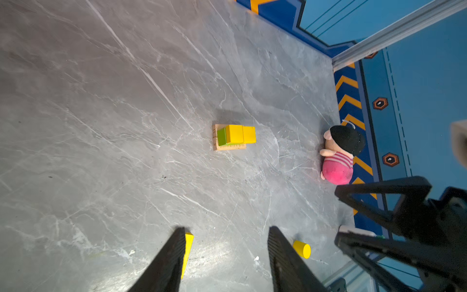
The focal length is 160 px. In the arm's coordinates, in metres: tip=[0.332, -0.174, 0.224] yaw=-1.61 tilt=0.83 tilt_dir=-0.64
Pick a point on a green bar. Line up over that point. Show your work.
Green bar: pixel (221, 136)
Going straight down, the gripper lands at: (158, 199)
Offset right in the picture ≈ 0.101 m
Offset up in the picture ≈ 0.104 m
Picture right, in the arm's axes = (cos(yaw), sin(yaw)) = (cos(-1.61), sin(-1.61)) = (-0.039, -0.999)
Picture up, in the arm's axes = (-sin(yaw), cos(yaw)) = (0.999, -0.039)
Move = offset right × picture right + offset up × picture up = 0.101 × (-0.039, -0.999) + 0.104 × (0.999, -0.039) = (0.100, -0.105) m
Target = tip + move = (0.332, -0.174) + (0.100, -0.105) = (0.432, -0.279) m
Length of the move = √(0.100² + (-0.105)²) = 0.145 m
Lined up before moving (within 0.02 m)? 0.145 ≥ 0.02, so no
